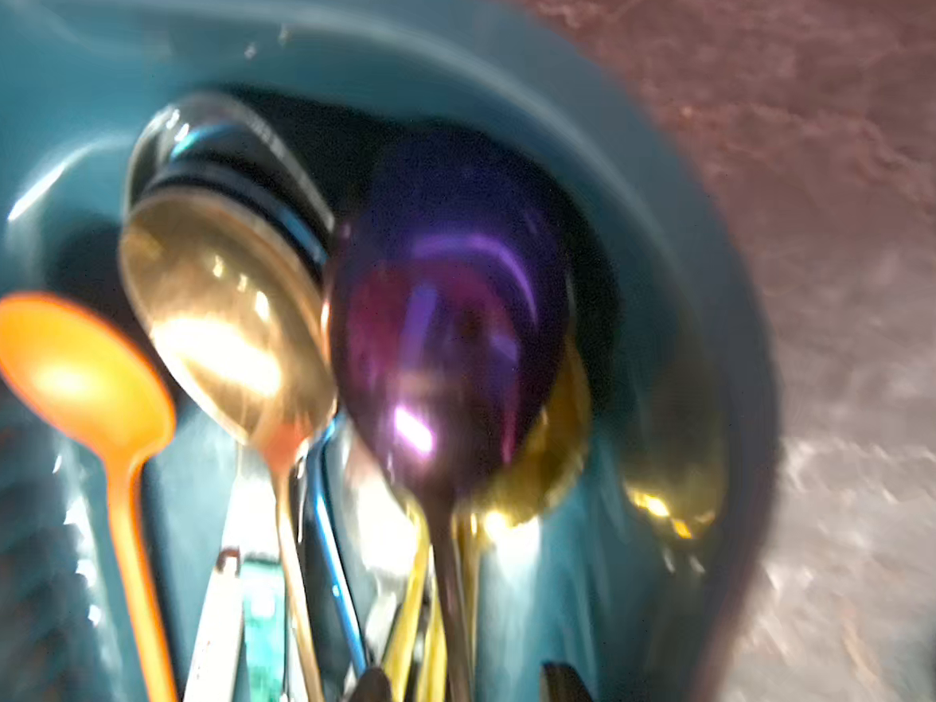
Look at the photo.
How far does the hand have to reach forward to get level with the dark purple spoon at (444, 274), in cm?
1.6 centimeters
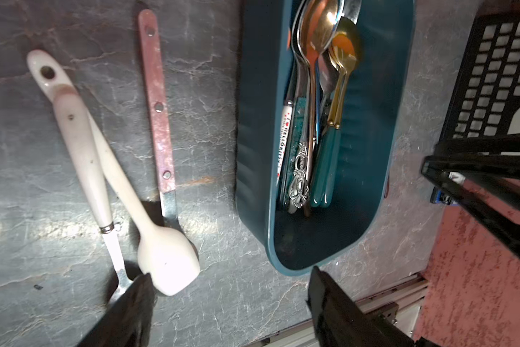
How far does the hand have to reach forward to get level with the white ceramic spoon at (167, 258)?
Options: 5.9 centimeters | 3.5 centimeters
5.9 centimeters
